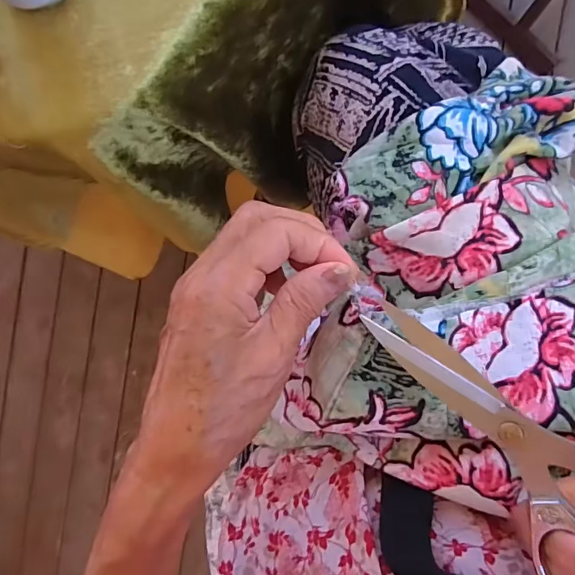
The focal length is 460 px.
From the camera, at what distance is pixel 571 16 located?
69.6cm

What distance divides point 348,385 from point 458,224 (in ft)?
0.353

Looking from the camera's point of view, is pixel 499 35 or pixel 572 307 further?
pixel 499 35

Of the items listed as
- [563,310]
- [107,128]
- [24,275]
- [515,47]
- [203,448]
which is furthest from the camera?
[24,275]

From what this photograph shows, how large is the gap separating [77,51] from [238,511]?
0.320 m

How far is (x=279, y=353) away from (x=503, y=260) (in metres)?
0.143

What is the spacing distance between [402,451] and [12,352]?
85.9 centimetres

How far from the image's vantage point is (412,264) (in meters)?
0.267

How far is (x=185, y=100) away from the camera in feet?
0.909

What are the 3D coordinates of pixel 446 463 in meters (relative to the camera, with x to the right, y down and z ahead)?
(0.090, 0.098, 0.251)

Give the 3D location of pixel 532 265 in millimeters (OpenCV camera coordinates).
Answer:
(137, -12, 243)

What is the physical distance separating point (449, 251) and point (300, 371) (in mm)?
114

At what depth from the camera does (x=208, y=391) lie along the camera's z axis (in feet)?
0.613

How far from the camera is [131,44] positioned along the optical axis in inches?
10.01

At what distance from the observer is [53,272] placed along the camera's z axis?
87.8 cm

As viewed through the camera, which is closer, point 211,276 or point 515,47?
point 211,276

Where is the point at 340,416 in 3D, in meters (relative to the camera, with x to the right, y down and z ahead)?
(0.030, 0.071, 0.252)

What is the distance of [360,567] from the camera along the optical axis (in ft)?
0.847

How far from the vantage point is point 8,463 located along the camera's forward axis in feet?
2.942

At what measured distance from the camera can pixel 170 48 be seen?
251 mm

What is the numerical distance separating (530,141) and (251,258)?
0.180m

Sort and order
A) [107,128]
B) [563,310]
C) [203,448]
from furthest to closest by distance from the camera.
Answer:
[107,128] > [563,310] > [203,448]
